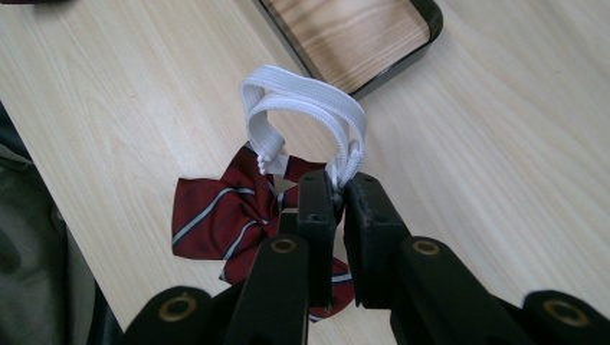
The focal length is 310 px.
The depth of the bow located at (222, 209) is 23.5 cm.
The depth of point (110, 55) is 26.3 cm.
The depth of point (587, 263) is 22.2 cm.
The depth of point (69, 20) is 26.9 cm.
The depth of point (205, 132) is 25.1 cm.
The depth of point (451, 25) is 24.2 cm.
